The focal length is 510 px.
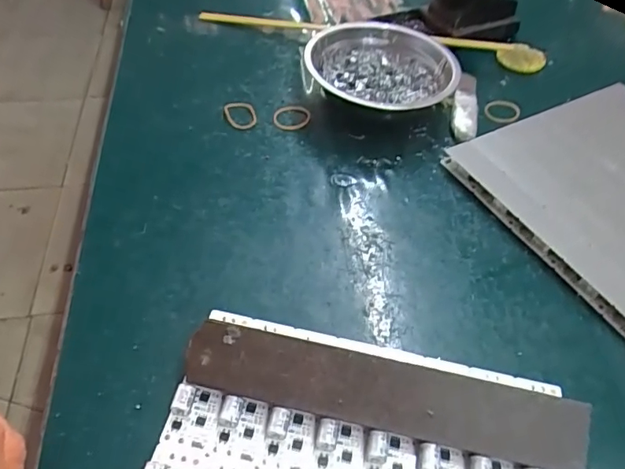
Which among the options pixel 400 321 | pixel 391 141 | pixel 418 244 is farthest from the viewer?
pixel 391 141

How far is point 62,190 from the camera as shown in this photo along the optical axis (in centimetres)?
134.8

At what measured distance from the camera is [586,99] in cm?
42.4

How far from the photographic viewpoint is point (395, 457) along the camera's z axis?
0.25 metres

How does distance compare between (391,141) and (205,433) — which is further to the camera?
(391,141)

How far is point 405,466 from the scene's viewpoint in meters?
0.25

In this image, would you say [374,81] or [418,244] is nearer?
[418,244]

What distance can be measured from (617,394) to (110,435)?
27.5 cm

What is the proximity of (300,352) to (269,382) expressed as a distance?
2.1cm

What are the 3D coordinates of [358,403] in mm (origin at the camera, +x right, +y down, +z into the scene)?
(23, 84, 252)

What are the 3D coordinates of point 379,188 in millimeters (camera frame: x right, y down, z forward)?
(49, -34, 371)

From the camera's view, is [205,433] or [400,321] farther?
[400,321]

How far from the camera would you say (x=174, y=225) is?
0.35 m

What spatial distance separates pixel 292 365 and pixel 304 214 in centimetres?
12.7

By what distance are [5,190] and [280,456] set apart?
139.5 cm

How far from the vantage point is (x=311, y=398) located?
0.836ft

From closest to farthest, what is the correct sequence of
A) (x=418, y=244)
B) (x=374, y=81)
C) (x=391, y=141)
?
1. (x=418, y=244)
2. (x=391, y=141)
3. (x=374, y=81)

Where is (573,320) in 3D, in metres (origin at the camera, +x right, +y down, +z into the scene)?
(0.160, 0.053, 0.311)

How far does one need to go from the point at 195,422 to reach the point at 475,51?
15.81 inches

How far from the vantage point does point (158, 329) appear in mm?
296

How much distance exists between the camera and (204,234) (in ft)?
1.13

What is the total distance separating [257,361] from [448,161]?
0.720ft

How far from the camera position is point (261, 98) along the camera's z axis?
435 mm
